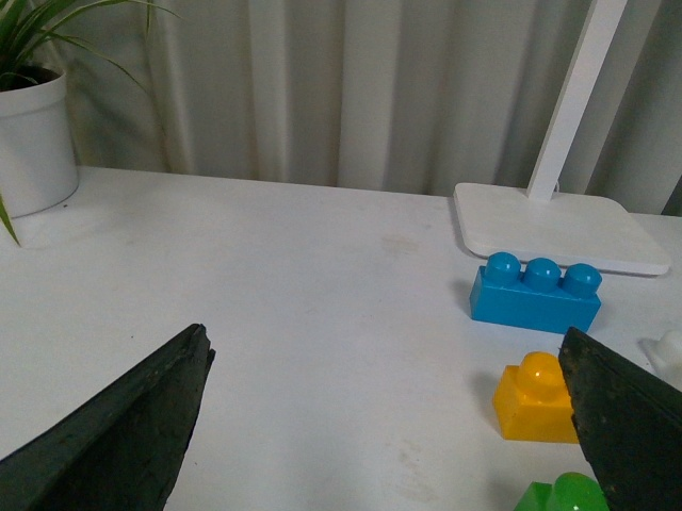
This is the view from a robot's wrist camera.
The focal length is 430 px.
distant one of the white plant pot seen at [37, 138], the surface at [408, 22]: The surface at [408, 22]
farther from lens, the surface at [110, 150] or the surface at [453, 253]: The surface at [110, 150]
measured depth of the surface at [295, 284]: 40.4 cm
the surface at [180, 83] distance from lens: 57.4 cm
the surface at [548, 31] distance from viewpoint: 51.6 cm
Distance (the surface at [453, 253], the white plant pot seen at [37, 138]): 46.4 cm
